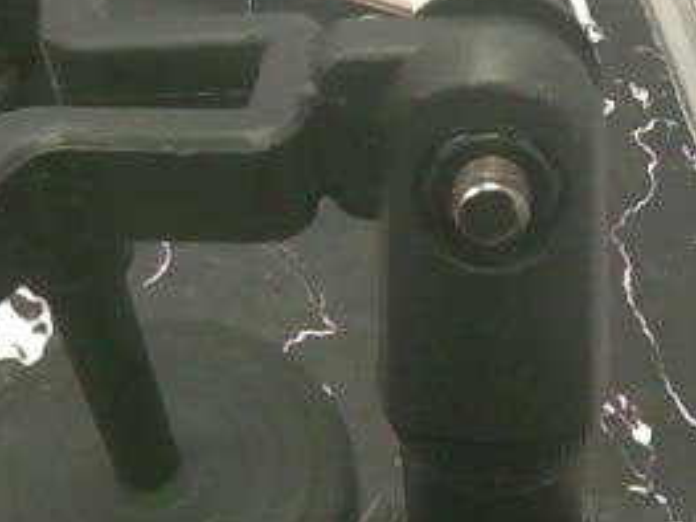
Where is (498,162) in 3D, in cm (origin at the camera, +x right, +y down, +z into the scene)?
(1.2, -0.8, 9.1)

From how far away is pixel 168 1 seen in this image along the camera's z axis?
0.461 m

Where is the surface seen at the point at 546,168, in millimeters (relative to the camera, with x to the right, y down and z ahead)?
(16, -7, 91)

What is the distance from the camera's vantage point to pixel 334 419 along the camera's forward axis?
1.090 ft

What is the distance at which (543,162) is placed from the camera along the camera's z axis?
0.091 meters

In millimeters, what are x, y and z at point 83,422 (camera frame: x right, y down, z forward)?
(-71, 45, 326)

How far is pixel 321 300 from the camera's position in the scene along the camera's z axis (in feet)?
1.215

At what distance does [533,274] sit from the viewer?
9.6 cm

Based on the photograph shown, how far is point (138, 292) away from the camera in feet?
1.231

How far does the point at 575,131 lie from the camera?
91 millimetres

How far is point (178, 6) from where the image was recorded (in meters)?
0.459

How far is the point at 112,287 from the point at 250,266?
131mm

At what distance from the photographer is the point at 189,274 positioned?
1.245ft
